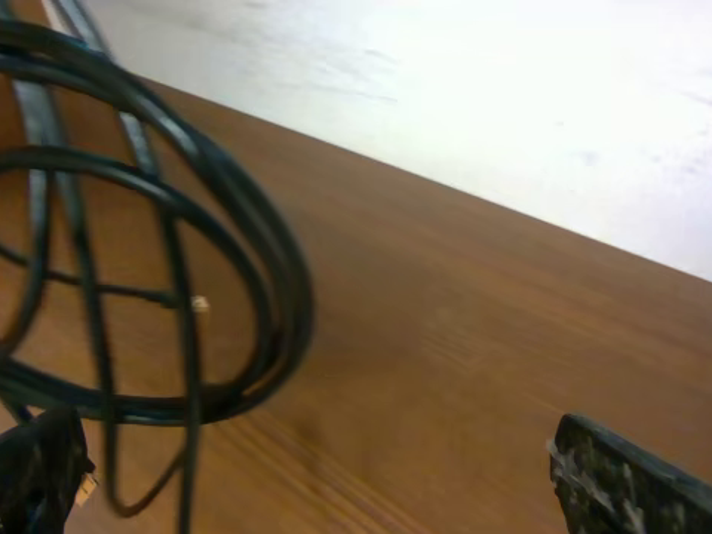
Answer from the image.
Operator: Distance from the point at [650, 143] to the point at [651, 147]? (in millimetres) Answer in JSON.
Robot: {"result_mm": 6}
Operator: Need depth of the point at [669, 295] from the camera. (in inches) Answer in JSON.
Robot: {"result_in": 20.6}
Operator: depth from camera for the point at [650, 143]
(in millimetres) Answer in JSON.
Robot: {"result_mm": 486}
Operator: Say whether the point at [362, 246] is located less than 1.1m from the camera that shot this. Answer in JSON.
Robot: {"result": true}
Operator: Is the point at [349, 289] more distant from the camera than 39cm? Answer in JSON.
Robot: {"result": true}
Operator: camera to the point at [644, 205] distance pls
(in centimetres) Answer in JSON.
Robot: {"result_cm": 52.7}
